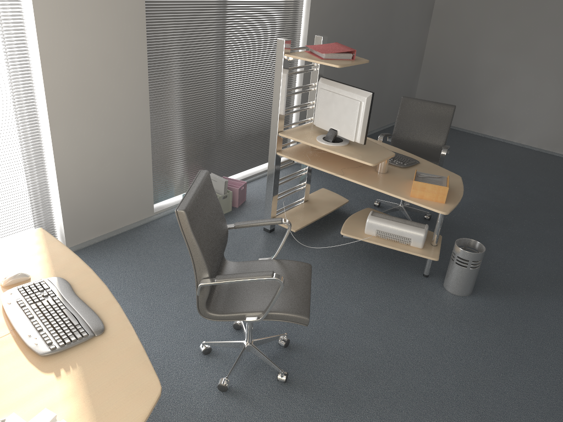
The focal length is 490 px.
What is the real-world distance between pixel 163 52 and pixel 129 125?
63cm

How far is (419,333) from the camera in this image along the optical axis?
3.13 m

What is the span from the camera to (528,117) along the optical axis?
6.79 m

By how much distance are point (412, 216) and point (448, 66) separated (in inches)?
143

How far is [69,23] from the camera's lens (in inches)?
121

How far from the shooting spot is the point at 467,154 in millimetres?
6411

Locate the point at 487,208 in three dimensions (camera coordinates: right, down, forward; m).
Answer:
(2.09, -0.03, 4.94)

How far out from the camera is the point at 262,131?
5.08 metres

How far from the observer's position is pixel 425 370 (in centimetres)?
285

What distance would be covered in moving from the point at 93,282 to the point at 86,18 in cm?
190

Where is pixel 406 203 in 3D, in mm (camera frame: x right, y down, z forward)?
(1225, -73, 4775)

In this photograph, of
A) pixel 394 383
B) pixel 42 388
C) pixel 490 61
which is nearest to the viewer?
pixel 42 388

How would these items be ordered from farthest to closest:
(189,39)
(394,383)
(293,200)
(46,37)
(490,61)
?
(490,61), (293,200), (189,39), (46,37), (394,383)

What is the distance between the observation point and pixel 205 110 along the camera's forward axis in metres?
4.34

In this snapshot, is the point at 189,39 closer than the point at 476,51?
Yes

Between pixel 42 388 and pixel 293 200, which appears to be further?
pixel 293 200

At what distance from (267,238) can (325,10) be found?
2.61 metres

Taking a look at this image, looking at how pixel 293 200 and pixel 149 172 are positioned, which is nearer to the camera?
pixel 149 172

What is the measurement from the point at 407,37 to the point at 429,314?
471 cm

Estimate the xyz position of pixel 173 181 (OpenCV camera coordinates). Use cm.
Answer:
(-96, -26, 433)

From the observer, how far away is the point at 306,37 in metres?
5.02

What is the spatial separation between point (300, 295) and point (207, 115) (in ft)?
7.92

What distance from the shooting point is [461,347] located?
304 centimetres
